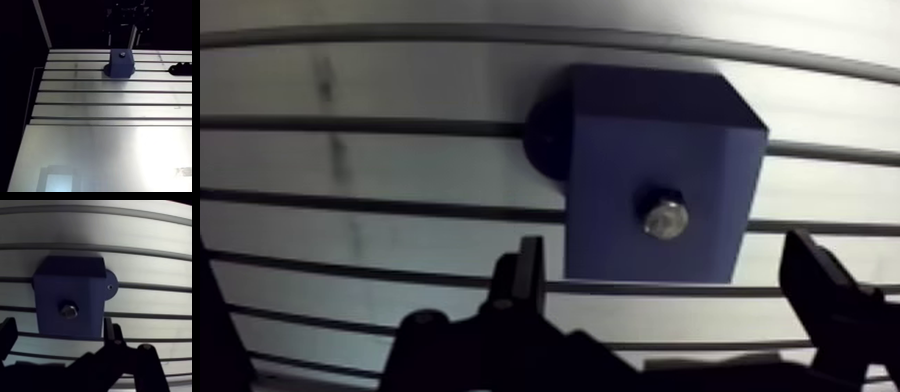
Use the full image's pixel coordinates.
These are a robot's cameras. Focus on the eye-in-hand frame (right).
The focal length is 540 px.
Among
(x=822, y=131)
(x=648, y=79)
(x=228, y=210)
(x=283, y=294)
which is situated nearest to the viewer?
(x=648, y=79)

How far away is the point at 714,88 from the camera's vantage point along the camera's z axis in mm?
227

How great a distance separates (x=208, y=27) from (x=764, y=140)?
28.6cm

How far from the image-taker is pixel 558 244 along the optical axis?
30.3cm

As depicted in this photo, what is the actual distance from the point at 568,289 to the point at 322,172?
163 millimetres

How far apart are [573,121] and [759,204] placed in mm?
148

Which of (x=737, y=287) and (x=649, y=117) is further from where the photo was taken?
(x=737, y=287)

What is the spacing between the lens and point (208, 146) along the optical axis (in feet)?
0.912

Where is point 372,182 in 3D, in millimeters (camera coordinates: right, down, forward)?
(-99, -7, 287)

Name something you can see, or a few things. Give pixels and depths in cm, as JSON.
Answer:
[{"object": "small silver hex-head steel bolt", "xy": [664, 219], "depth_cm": 20.2}, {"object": "dark blue plastic block", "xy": [632, 132], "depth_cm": 19.1}]

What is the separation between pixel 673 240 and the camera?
0.213 meters

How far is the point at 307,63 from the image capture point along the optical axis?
252 mm

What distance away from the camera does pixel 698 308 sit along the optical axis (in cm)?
32.5

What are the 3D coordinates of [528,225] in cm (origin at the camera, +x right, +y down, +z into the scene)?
(-1.2, 1.7, 29.8)

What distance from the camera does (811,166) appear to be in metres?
0.272

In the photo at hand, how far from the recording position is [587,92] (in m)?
0.213

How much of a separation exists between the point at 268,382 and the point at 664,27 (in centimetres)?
39.8

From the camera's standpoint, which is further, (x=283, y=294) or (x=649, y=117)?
(x=283, y=294)
